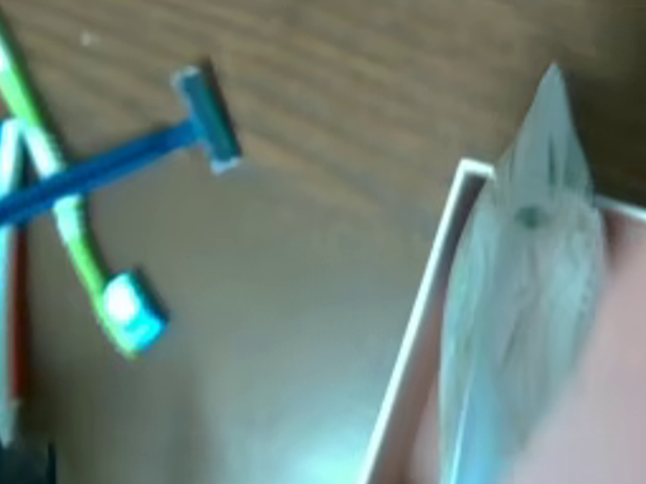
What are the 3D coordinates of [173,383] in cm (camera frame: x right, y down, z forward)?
(-6.2, 6.0, 36.4)

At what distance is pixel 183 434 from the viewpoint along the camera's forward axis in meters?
0.363

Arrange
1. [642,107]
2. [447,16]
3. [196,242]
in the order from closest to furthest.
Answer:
[642,107] → [447,16] → [196,242]

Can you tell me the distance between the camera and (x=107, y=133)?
1.232 ft

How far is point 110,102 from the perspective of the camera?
1.232ft

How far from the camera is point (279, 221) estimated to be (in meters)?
0.352

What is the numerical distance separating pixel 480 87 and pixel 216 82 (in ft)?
0.374

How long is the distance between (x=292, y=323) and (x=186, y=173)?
0.262 feet

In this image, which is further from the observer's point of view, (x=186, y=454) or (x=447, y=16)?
(x=186, y=454)

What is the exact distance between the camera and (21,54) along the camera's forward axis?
0.388 meters

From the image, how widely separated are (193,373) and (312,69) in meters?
0.139

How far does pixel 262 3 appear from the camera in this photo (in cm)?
35.6

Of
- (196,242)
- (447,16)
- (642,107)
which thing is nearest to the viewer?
(642,107)

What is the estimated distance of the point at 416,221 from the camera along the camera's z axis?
33.5cm

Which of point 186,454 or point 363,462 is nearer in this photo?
point 363,462

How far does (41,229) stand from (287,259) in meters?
0.114

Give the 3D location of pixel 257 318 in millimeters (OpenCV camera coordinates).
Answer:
(-26, 32, 354)

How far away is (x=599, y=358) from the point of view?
0.313 m

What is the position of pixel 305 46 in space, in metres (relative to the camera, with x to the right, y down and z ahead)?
(-0.006, -0.083, 0.350)

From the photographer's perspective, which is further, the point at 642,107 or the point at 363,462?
the point at 363,462

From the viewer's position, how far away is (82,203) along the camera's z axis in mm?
373

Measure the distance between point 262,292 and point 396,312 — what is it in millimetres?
58

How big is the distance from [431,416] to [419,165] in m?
0.102
